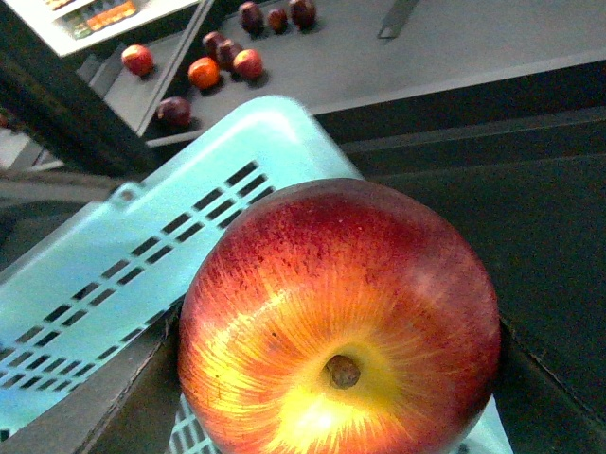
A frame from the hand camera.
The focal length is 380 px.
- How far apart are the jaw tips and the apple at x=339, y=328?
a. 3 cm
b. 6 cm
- a. 3 cm
